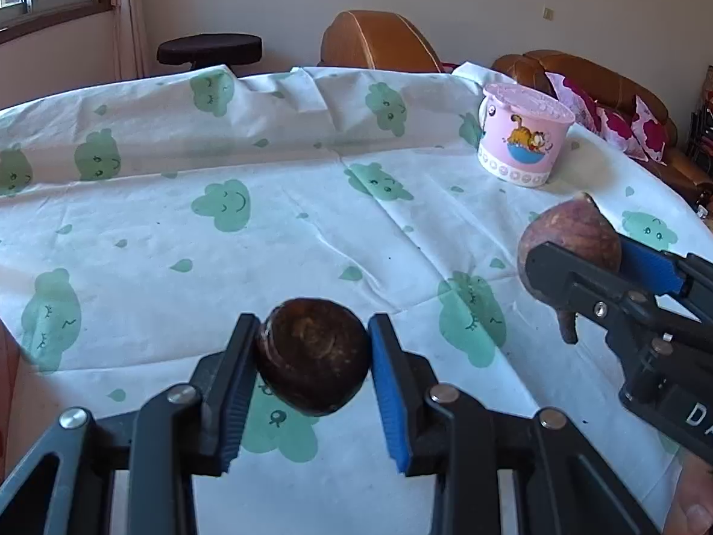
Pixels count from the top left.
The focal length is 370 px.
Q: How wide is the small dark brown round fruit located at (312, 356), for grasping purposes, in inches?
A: Approximately 1.4 in.
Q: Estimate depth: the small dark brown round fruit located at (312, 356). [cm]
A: Approximately 10.1 cm.
